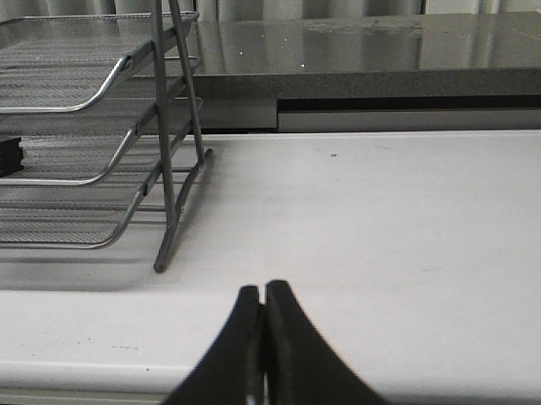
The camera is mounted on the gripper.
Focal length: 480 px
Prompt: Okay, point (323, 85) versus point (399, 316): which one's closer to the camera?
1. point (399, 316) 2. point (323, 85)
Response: 1

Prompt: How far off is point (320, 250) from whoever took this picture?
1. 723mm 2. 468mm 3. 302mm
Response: 2

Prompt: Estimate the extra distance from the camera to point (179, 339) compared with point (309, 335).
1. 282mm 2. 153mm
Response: 1

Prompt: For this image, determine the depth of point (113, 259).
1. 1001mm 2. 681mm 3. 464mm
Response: 3

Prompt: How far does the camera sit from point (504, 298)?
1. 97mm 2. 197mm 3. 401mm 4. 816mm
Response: 3

